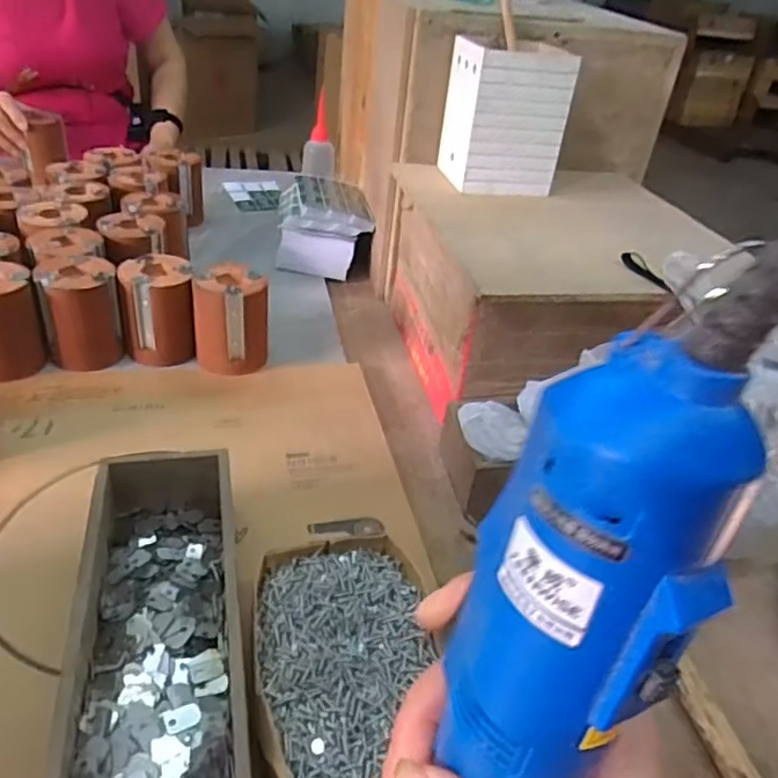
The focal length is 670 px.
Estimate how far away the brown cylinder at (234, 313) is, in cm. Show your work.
Edge pixels: (229, 263), (229, 376)
Physical size ≈ 12.4 cm
Apparent size = 376 - 263 = 113 px
Distance from the camera = focal length · physical size / apparent size = 670 · 12.4 / 113 = 73.5 cm
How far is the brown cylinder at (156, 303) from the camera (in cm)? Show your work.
Edge pixels: (156, 253), (156, 366)
Physical size ≈ 12.5 cm
Apparent size = 366 - 253 = 113 px
Distance from the camera = focal length · physical size / apparent size = 670 · 12.5 / 113 = 74.1 cm
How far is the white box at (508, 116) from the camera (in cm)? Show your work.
Edge pixels: (519, 41), (496, 195)
Physical size ≈ 17.3 cm
Apparent size = √((519 - 496)² + (195 - 41)²) = 156 px
Distance from the camera = focal length · physical size / apparent size = 670 · 17.3 / 156 = 74.3 cm
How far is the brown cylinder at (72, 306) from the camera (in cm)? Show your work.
Edge pixels: (78, 255), (78, 371)
Physical size ≈ 12.4 cm
Apparent size = 371 - 255 = 116 px
Distance from the camera = focal length · physical size / apparent size = 670 · 12.4 / 116 = 71.6 cm
